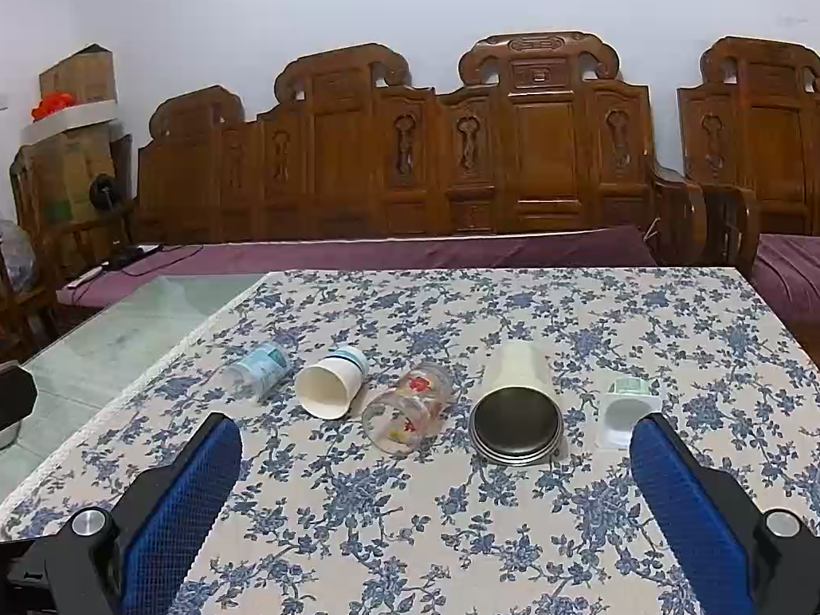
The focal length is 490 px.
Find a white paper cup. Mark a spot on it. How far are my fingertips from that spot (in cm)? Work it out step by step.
Where the fingertips would meet: pixel (439, 419), depth ~ 12.9 cm
White paper cup: pixel (329, 385), depth ~ 55.1 cm
Forward = object depth - fingertip depth = 55.1 - 12.9 = 42.2 cm
Right of the fingertips ~ -12.3 cm
Down from the fingertips ~ 8.1 cm
Straight-line distance = sqrt(forward**2 + right**2 + down**2) = sqrt(42.2**2 + (-12.3)**2 + 8.1**2) = 44.7 cm
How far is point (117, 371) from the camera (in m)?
0.700
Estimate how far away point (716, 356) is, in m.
0.580
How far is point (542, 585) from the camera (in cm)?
32.0
